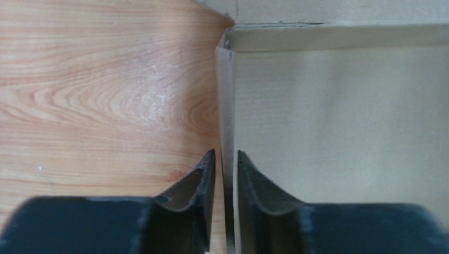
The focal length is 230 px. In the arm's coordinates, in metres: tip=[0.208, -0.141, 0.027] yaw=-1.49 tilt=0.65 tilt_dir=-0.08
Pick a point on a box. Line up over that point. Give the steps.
Box: pixel (332, 65)
Going straight down, the gripper lands at: (224, 148)
Gap right in the picture ≈ 0.076 m
Gap up in the picture ≈ 0.058 m
Picture right, in the arm's axes = (cos(yaw), sin(yaw)) = (cos(-1.49), sin(-1.49)) = (0.081, -0.997)
Picture up, in the arm's axes = (-sin(yaw), cos(yaw)) = (0.997, 0.081)
Move = gap right · picture right + gap up · picture up = 0.076 · (0.081, -0.997) + 0.058 · (0.997, 0.081) = (0.064, -0.071) m
Goal = tip + move = (0.208, -0.141) + (0.064, -0.071) = (0.272, -0.212) m
Length of the move = √(0.064² + (-0.071)²) = 0.096 m
Lined up before the move (within 0.02 m)? 0.096 ≥ 0.02, so no
